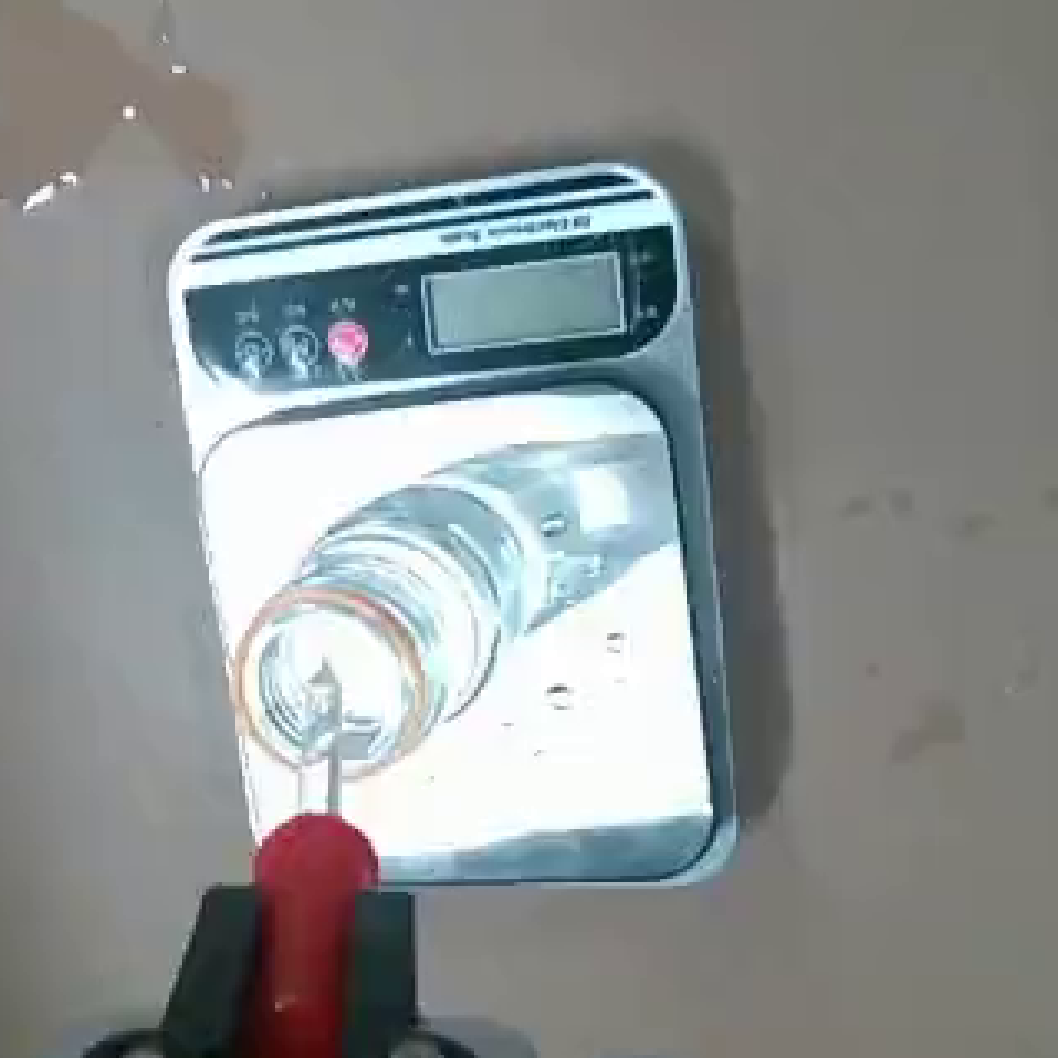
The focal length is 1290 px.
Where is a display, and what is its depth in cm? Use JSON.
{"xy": [548, 300], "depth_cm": 34.7}
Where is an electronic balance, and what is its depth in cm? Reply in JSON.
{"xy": [442, 416], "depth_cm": 35.3}
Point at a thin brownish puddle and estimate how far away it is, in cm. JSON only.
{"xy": [61, 74], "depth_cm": 39.4}
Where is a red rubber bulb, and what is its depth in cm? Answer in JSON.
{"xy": [320, 860], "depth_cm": 15.4}
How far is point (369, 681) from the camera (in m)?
0.259
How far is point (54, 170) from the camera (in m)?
0.401
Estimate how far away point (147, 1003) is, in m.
0.454
